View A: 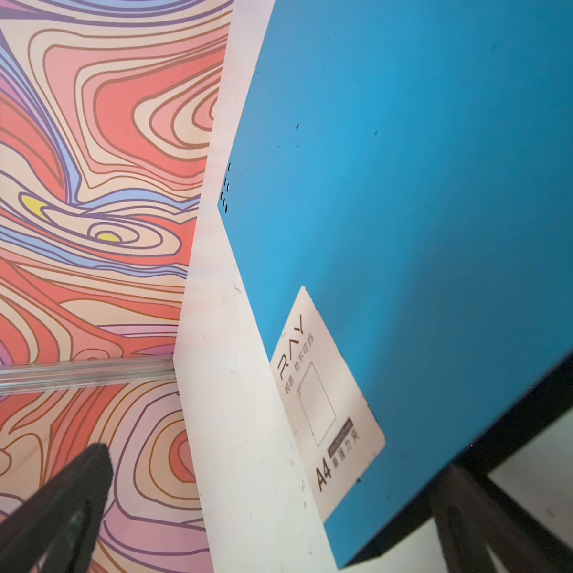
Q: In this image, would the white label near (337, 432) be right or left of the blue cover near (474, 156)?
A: left
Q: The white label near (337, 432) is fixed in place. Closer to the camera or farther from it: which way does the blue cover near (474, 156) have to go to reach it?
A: farther
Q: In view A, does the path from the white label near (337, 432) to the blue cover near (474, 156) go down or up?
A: up
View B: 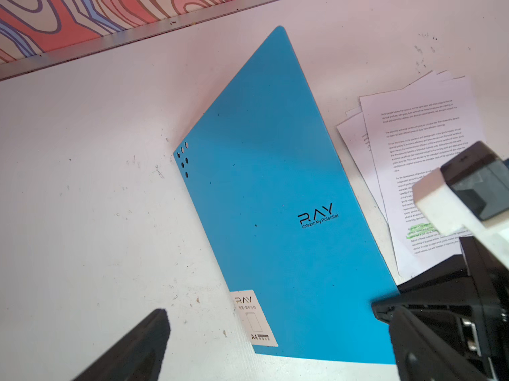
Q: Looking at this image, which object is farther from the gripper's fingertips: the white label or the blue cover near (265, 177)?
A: the white label
